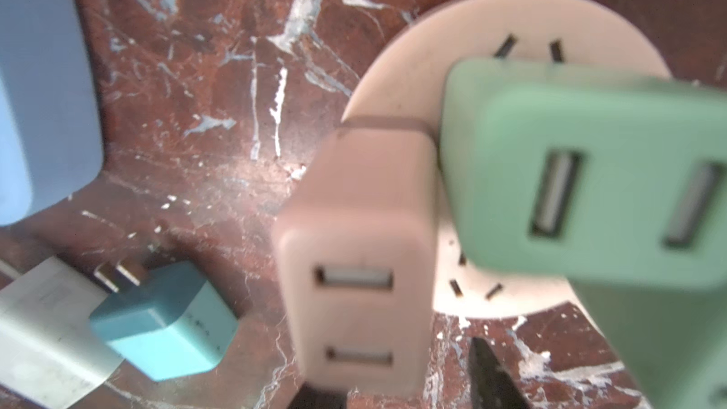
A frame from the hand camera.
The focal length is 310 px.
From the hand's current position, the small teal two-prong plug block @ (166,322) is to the left.
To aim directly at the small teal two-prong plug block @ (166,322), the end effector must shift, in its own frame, down.
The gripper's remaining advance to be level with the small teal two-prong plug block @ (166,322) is 29 mm.
